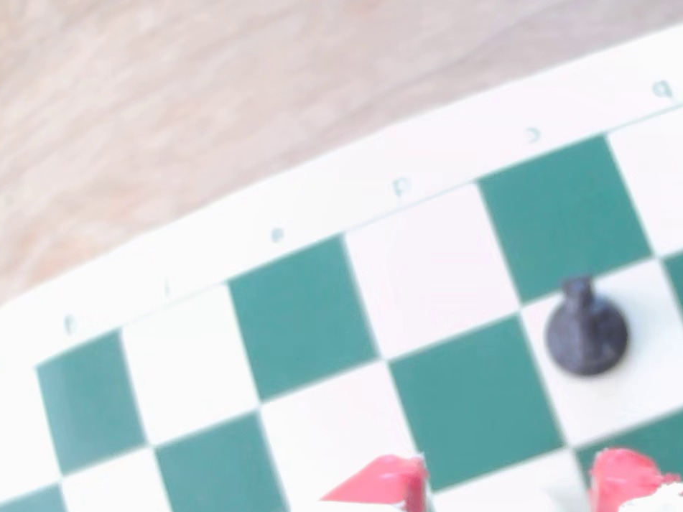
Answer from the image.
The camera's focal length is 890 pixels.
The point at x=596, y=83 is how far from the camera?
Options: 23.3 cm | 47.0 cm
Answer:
23.3 cm
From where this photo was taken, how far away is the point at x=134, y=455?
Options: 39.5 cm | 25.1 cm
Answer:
25.1 cm
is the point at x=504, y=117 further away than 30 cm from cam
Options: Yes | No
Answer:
No
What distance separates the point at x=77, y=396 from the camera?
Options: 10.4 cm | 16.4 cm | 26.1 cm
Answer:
26.1 cm
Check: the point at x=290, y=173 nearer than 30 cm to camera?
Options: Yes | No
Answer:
Yes
